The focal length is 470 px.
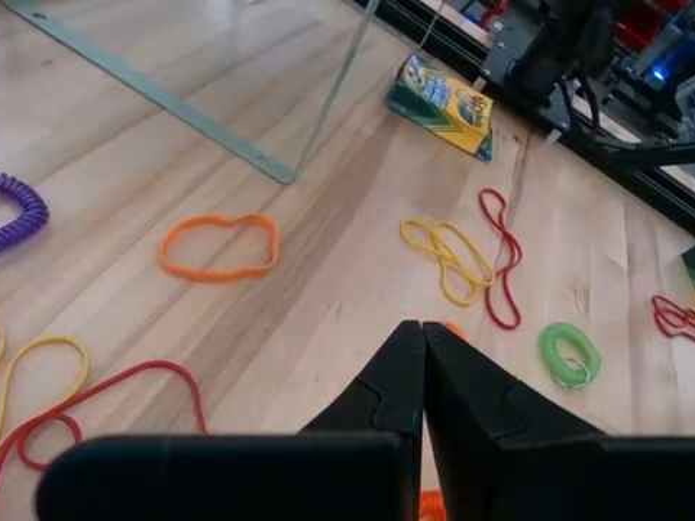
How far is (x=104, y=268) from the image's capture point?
9.33 inches

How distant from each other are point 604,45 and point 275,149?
1.217ft

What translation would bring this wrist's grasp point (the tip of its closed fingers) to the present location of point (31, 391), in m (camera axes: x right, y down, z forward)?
(-0.144, 0.032, 0.086)

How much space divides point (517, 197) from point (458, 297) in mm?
164

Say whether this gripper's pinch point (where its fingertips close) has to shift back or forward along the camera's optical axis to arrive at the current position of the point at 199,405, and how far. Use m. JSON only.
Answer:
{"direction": "forward", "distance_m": 0.106}

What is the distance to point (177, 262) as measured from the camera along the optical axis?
0.26m

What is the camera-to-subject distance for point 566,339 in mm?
340

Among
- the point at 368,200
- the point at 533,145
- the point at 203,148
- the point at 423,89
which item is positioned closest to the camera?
the point at 203,148

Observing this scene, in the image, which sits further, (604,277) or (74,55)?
(604,277)

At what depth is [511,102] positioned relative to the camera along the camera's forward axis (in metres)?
0.53

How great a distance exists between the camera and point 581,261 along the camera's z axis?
16.25 inches

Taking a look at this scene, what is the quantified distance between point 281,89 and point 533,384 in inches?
11.60

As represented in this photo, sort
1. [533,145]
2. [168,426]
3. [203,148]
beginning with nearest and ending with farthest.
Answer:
[168,426] → [203,148] → [533,145]

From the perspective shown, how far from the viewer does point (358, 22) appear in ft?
1.69

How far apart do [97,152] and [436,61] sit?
0.40m

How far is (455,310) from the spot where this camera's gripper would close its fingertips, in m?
0.21

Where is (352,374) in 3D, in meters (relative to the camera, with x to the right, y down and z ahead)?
(0.003, 0.062, 0.254)

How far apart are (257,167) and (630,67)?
383.4cm

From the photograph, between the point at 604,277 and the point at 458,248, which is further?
the point at 604,277

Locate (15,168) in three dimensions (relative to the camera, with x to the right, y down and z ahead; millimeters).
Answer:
(-170, -47, 251)

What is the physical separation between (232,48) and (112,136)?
151 millimetres

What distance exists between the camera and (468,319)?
313mm

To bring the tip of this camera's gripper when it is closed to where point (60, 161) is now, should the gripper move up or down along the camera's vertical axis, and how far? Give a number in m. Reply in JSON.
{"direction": "up", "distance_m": 0.074}

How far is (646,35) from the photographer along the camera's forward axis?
316.2 cm

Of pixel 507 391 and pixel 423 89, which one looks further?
pixel 423 89

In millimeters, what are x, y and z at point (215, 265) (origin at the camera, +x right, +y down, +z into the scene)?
(-72, 3, 262)

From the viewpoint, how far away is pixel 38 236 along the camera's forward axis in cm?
23.4
